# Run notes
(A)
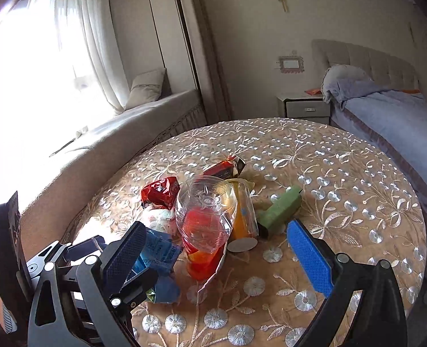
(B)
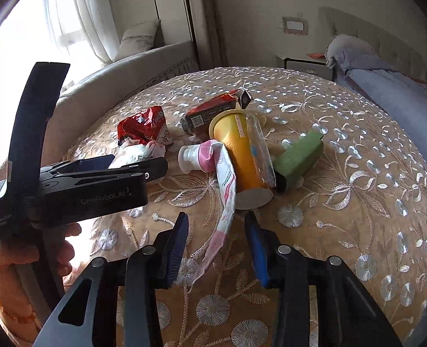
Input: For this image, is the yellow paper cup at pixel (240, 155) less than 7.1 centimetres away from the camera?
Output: no
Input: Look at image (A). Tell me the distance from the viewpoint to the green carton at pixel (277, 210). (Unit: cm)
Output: It's roughly 21 centimetres from the lens.
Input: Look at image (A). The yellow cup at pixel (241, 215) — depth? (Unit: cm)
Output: 20 centimetres from the camera.
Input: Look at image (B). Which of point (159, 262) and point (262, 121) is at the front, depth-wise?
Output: That would be point (159, 262).
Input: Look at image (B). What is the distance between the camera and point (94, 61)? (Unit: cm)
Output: That's 96 centimetres.
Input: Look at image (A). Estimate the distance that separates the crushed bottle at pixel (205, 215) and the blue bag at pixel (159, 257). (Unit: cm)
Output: I'd say 6 centimetres.
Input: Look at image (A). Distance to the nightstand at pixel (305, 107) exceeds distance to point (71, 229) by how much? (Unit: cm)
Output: 101 centimetres farther.
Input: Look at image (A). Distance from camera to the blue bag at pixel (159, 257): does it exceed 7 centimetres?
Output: yes
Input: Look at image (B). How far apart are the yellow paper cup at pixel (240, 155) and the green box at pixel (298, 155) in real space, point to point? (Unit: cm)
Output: Roughly 6 centimetres in a straight line.
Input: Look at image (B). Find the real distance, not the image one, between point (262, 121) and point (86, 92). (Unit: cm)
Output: About 46 centimetres, straight-line.
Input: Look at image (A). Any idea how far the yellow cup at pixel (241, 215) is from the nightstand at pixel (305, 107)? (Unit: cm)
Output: I get 152 centimetres.
